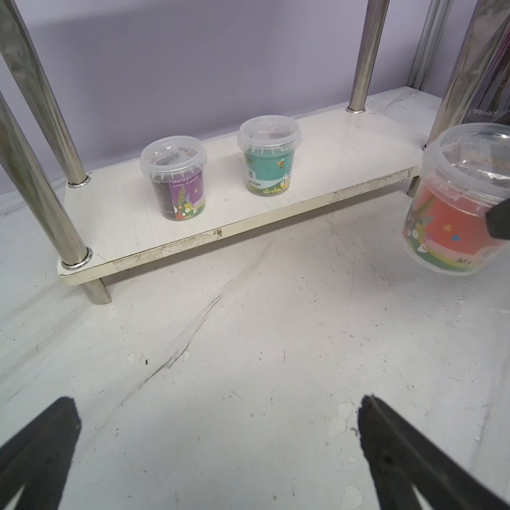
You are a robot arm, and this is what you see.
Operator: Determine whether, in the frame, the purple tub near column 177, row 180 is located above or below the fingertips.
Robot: above
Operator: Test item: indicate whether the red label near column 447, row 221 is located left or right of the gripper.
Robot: right
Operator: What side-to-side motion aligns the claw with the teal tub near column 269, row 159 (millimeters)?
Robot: right: 51 millimeters
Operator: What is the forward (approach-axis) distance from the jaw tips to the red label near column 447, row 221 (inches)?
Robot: about 3.7 inches
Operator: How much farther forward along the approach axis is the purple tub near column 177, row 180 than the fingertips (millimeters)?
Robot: about 221 millimeters
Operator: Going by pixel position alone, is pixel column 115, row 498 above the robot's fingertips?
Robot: no
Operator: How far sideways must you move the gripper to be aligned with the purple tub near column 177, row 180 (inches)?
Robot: left: 1.7 inches
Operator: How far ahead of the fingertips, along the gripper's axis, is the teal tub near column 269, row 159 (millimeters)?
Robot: about 251 millimeters
